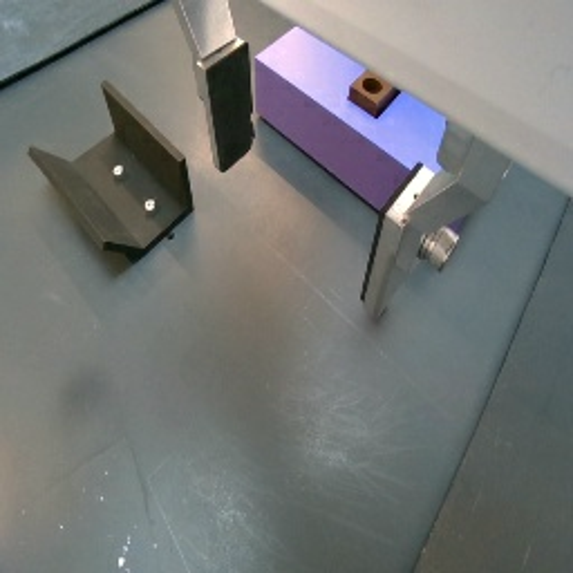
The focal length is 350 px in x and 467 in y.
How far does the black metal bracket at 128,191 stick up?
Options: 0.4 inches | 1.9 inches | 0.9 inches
1.9 inches
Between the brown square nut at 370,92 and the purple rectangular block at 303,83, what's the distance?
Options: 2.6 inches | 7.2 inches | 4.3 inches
2.6 inches
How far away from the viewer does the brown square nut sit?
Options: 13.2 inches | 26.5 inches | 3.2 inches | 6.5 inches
13.2 inches
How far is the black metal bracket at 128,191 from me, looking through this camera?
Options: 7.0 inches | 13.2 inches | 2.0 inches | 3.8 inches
13.2 inches
